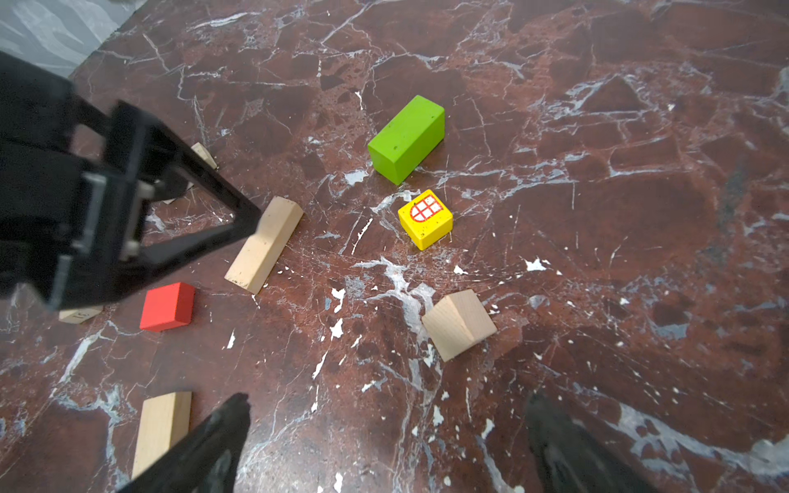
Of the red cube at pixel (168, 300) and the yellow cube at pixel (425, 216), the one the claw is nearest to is the yellow cube.
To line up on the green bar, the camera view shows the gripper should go up.
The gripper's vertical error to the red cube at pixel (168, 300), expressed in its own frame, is 4.4cm down.
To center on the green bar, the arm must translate right.
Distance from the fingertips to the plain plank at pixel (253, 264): 16.2cm.
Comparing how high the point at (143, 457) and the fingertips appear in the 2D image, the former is lower.
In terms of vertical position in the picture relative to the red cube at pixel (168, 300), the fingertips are further down.
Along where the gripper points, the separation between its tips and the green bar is 16.9cm.
